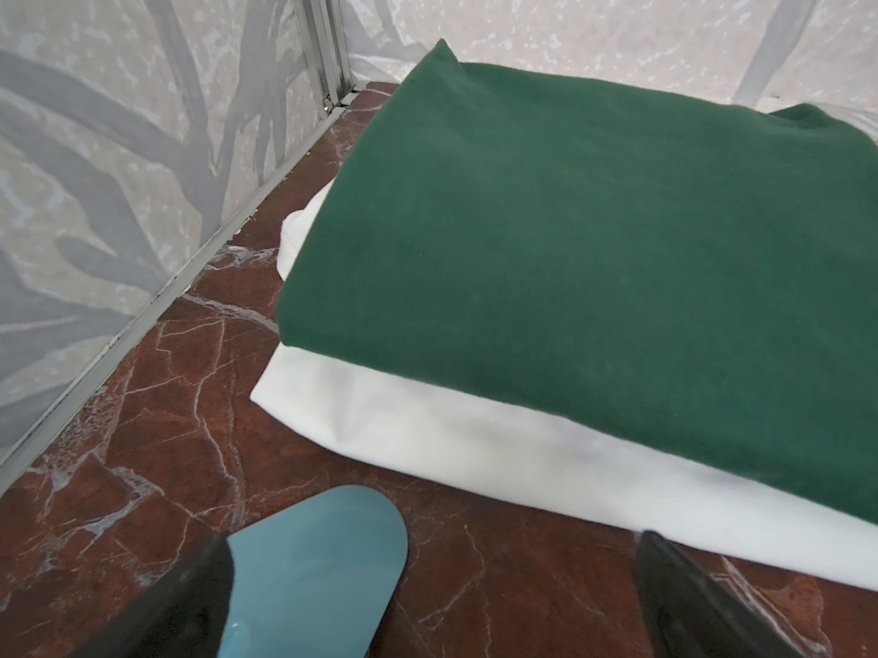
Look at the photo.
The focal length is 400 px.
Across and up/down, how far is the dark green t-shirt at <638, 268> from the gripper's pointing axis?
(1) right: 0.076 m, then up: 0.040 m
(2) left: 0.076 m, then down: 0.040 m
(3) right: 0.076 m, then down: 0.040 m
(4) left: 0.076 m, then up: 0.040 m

(1) right: 0.076 m, then up: 0.040 m

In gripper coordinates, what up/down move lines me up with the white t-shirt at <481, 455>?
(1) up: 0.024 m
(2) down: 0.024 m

(2) down: 0.024 m

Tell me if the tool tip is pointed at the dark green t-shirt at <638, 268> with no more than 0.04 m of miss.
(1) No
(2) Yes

(1) No

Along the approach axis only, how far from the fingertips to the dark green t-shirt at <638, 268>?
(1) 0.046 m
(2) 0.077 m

(2) 0.077 m

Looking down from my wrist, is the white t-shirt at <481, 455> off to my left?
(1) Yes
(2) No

(2) No

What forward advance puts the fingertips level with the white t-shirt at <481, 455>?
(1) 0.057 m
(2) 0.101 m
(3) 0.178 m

(1) 0.057 m

